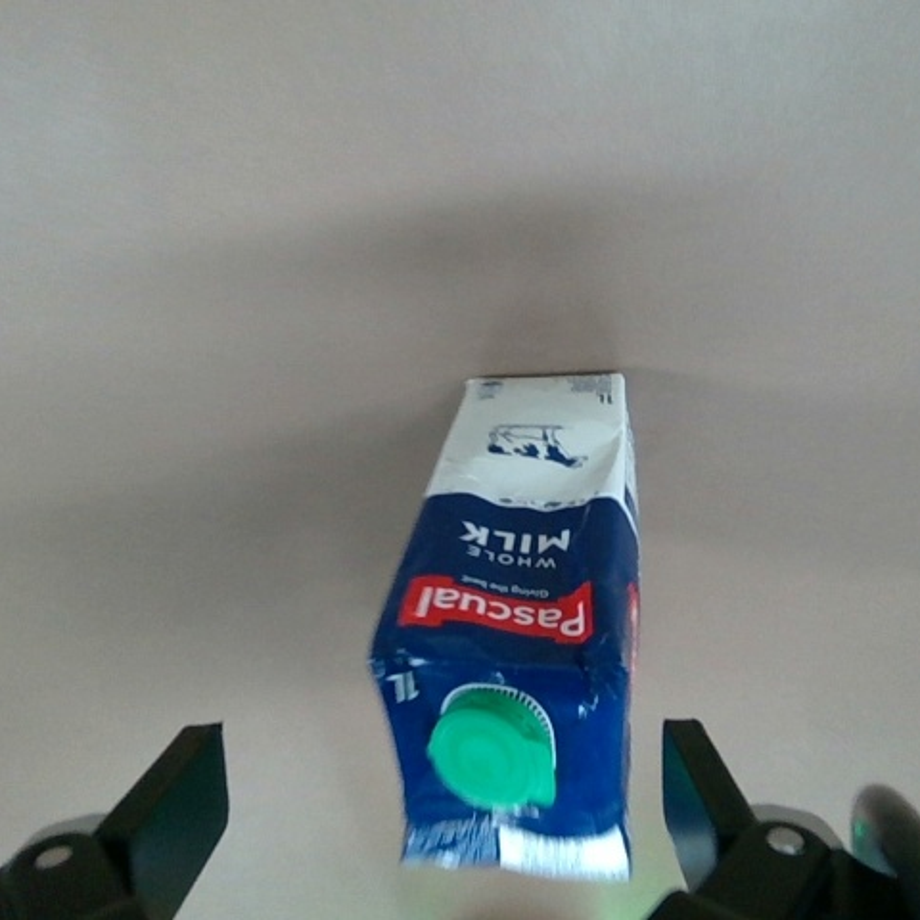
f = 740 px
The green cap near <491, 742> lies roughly 24 mm from the fingertips.
